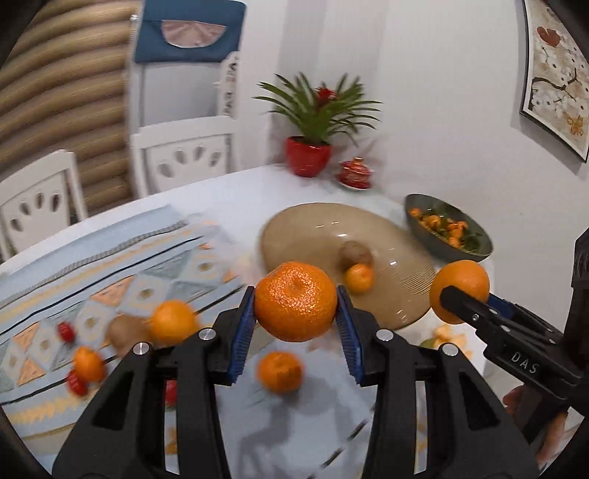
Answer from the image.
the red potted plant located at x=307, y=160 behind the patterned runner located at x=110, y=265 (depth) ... 392 mm
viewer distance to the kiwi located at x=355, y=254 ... 356 mm
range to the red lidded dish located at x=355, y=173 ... 634 mm
